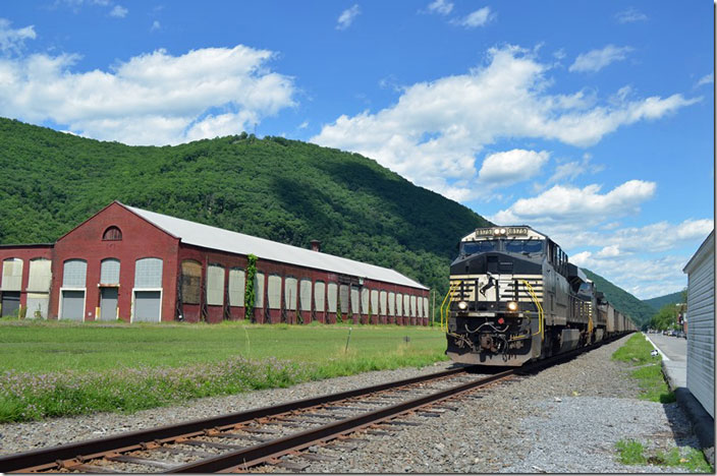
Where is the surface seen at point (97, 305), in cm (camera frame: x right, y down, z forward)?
(-2283, 592, 5456)

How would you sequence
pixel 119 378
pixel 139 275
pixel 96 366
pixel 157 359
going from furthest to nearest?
1. pixel 139 275
2. pixel 157 359
3. pixel 96 366
4. pixel 119 378

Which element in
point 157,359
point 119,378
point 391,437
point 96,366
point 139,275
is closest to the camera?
point 391,437

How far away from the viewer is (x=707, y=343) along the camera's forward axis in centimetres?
1118

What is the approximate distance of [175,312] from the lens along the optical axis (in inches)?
1993

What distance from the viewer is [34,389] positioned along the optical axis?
1159cm

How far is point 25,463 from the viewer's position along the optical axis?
23.5ft

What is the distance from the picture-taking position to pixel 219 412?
12062 mm

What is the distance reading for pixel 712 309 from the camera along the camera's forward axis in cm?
1078

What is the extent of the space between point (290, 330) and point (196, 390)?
3983cm

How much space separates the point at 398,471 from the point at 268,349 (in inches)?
777

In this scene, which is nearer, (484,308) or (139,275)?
(484,308)

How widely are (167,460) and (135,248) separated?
1930 inches

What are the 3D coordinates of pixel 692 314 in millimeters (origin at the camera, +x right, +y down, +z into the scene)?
(7454, 1718, 13953)

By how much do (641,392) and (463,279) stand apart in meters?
6.10

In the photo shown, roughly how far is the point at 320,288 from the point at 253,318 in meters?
12.8

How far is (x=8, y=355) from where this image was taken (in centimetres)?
2000

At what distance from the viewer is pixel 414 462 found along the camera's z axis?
8266 millimetres

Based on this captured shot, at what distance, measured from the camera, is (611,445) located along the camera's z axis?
31.8 ft

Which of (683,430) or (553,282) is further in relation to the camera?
(553,282)

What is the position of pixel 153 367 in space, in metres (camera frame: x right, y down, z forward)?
(-5.23, 3.31, 15.92)

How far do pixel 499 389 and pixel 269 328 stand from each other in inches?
1568

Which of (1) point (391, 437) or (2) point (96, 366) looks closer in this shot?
(1) point (391, 437)
